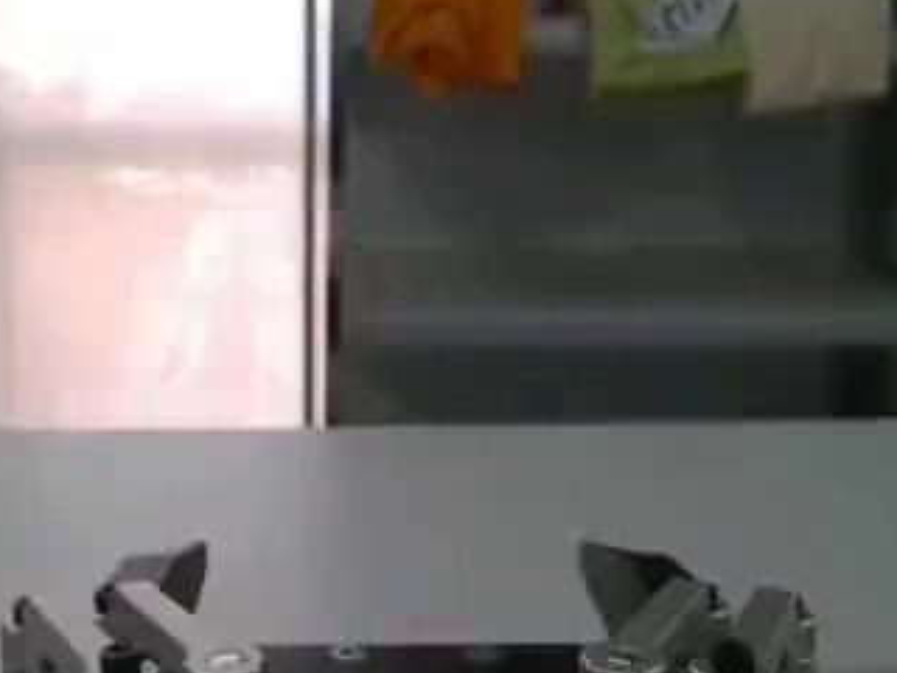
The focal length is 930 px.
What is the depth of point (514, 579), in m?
0.45
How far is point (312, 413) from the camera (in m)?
1.58
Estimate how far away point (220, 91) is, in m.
1.64
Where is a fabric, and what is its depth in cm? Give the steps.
Pixel: (447, 4)
Edges: (374, 28), (525, 28)
Apparent size = 525 - 374 = 151 px
True size ≈ 17.8 cm
Distance from the camera = focal length * true size / apparent size = 930 * 17.8 / 151 = 109.6 cm
